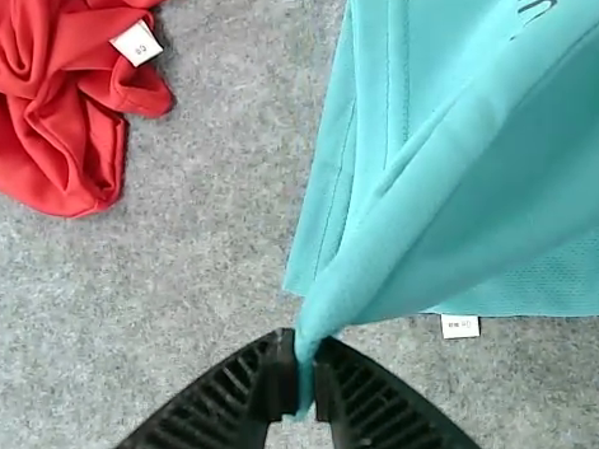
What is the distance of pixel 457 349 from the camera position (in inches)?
8.79

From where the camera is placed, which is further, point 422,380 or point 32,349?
point 32,349

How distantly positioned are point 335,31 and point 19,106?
139 millimetres

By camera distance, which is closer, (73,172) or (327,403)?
(327,403)

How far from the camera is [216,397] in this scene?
4.13 inches

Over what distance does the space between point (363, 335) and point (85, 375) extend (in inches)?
5.98

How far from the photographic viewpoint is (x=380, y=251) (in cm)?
12.4

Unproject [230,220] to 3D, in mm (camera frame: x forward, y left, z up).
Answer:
(259, 30, 2)

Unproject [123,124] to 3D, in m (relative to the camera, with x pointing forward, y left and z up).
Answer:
(0.271, 0.079, 0.045)

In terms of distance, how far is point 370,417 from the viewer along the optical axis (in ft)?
0.320

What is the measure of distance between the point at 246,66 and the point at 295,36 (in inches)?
1.00

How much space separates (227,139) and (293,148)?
0.032m

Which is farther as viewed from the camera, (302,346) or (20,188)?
(20,188)

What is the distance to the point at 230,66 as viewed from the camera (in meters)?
0.254

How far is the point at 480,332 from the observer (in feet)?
0.720

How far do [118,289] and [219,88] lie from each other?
10.9 centimetres

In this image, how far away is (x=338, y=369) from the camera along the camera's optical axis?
112 millimetres

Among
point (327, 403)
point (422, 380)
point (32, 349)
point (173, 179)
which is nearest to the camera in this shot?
point (327, 403)

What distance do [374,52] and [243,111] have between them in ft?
0.224

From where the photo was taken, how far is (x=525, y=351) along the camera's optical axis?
8.41 inches

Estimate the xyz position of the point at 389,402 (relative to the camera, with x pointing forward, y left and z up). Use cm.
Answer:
(10.1, -1.6, -3.2)

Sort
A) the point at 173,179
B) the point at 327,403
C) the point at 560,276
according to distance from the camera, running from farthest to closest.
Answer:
the point at 173,179, the point at 560,276, the point at 327,403

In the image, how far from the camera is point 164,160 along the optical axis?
0.271 metres
